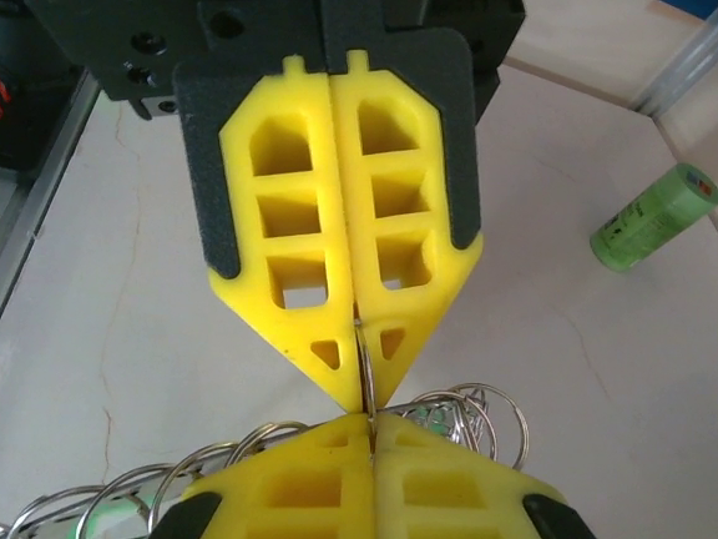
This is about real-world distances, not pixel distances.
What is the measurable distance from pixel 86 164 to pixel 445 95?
0.323m

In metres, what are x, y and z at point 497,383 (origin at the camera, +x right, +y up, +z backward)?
(0.101, -0.083, -0.356)

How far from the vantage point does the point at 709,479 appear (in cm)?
37.6

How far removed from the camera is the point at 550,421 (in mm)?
354

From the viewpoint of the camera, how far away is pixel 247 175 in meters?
0.085

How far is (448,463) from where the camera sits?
72 mm

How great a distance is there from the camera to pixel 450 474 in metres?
0.071

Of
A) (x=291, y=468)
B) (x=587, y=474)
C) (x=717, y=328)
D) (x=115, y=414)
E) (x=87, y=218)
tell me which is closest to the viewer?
(x=291, y=468)

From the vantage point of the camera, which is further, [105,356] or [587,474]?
[587,474]

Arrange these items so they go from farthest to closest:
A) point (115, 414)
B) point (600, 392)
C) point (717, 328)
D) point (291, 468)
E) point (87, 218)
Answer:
point (717, 328)
point (600, 392)
point (87, 218)
point (115, 414)
point (291, 468)

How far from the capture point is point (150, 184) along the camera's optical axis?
1.135 ft

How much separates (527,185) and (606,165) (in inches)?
6.33

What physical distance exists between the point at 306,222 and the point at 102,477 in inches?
8.51

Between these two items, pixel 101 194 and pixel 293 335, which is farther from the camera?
pixel 101 194

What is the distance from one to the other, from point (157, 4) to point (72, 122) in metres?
0.316

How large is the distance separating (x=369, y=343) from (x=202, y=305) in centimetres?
24.0

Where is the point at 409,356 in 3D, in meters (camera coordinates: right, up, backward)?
(0.010, -0.017, -0.095)

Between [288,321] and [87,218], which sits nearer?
[288,321]

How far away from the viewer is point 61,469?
0.778ft

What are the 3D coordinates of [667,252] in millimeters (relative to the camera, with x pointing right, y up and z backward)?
(346, 19, -539)

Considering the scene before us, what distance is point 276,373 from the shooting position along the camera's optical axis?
0.302 meters

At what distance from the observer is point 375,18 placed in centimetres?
8.6

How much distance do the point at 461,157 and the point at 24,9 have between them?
0.328 meters
